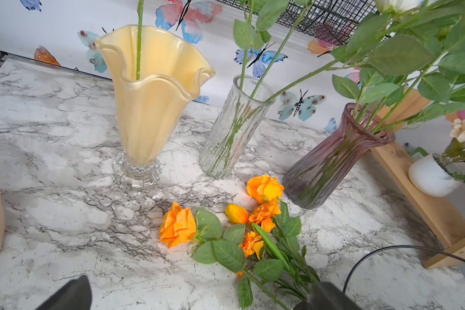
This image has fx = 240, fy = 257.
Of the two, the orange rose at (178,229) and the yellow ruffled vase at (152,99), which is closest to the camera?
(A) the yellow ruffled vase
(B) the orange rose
A
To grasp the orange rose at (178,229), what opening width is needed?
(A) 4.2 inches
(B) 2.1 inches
B
